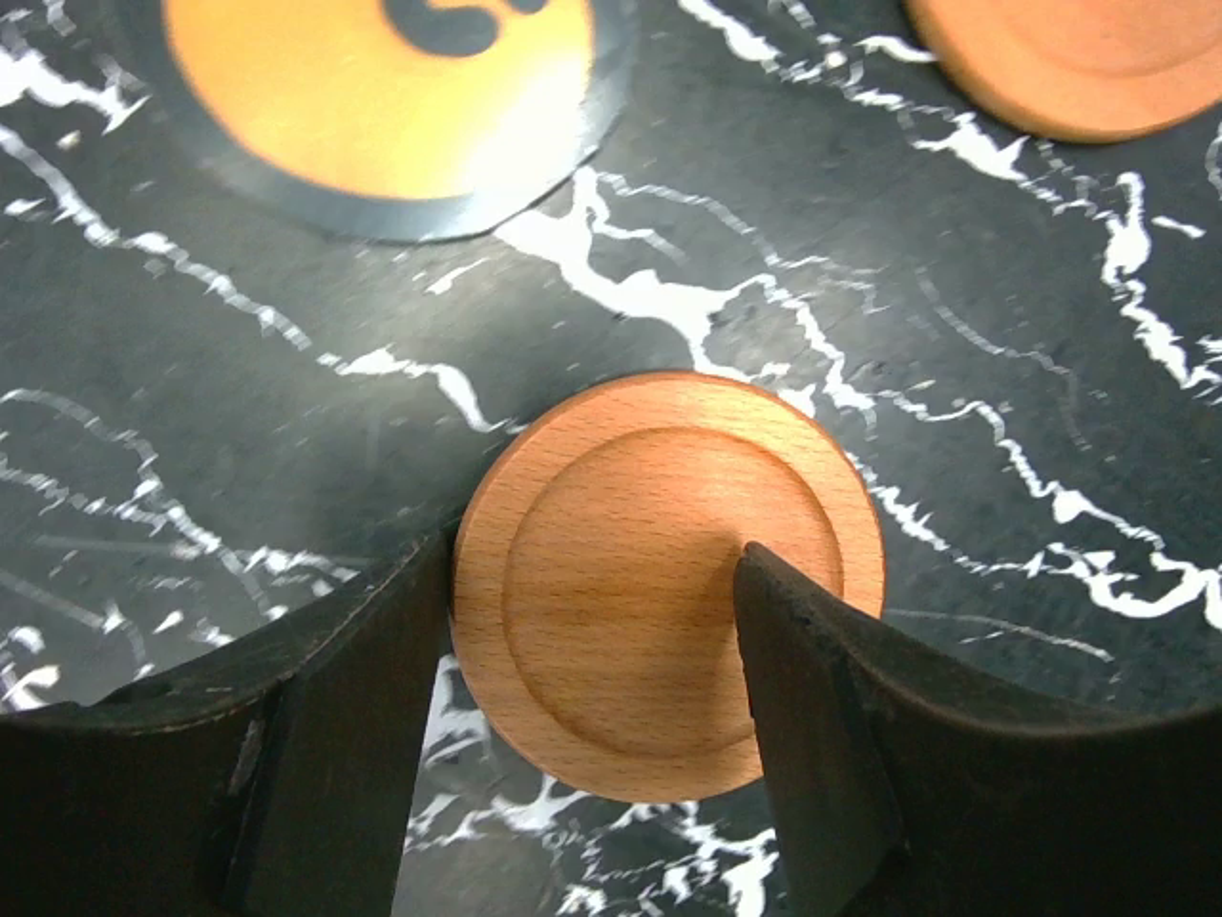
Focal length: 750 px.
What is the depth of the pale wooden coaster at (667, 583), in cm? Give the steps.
Actual span ~ 8.8 cm
Edges: (525, 757), (787, 404)
Span in the image = sqrt((787 - 525)**2 + (757 - 404)**2) = 440 px
Distance from the camera = focal length * actual span / span in the image = 750 * 8.8 / 440 = 15.0 cm
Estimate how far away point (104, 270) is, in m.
0.136
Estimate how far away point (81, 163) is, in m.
0.133
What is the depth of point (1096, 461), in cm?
16.5
